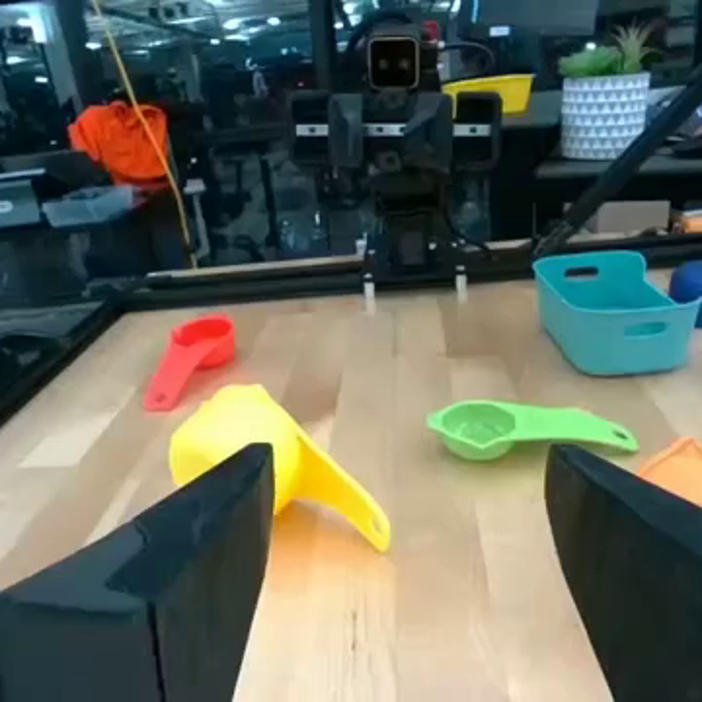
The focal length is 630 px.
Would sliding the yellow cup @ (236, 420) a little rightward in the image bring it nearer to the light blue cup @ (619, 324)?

yes

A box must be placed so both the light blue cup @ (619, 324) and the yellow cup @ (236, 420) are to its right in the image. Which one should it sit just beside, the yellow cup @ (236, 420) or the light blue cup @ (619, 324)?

the yellow cup

